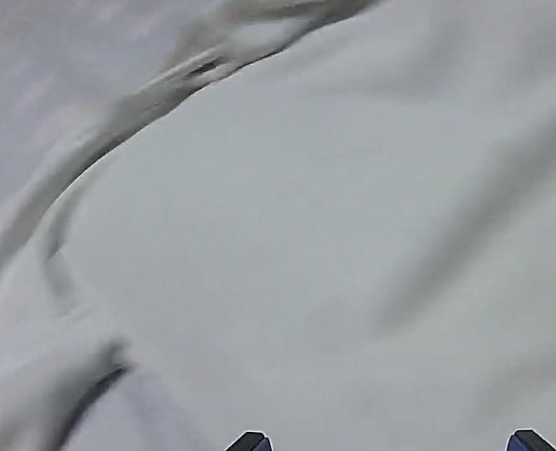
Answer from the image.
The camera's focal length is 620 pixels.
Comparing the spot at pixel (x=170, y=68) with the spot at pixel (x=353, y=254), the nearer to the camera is the spot at pixel (x=353, y=254).
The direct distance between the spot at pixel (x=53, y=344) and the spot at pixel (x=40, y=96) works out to 45cm.
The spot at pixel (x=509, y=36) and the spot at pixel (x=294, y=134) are 16cm apart.
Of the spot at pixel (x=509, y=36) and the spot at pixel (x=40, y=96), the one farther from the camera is the spot at pixel (x=40, y=96).
